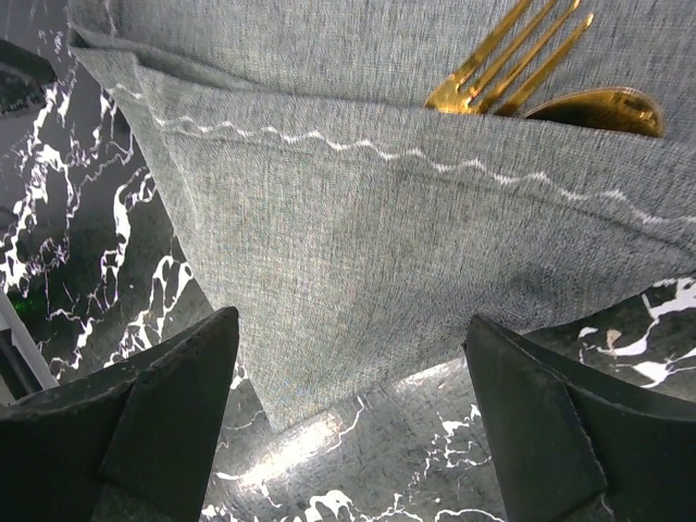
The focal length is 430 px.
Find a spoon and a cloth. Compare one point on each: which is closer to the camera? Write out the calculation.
Spoon: at (622, 109), depth ≈ 11.6 cm
Cloth: at (361, 218), depth ≈ 17.8 cm
Comparison: 11.6 < 17.8
Closer to the camera: spoon
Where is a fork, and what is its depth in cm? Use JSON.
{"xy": [455, 98], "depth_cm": 15.7}
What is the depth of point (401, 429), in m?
0.201
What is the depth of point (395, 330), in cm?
17.7
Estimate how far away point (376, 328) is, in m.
0.182
